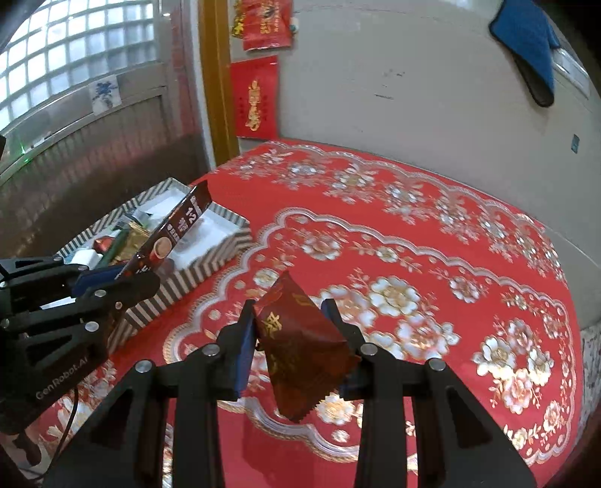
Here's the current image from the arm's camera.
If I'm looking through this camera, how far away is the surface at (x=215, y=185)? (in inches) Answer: 16.6
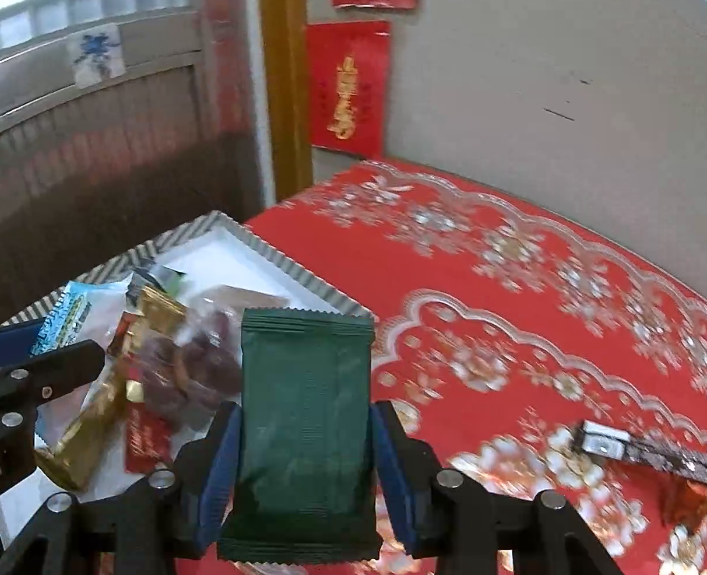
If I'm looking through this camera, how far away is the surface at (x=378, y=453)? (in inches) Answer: 3.9
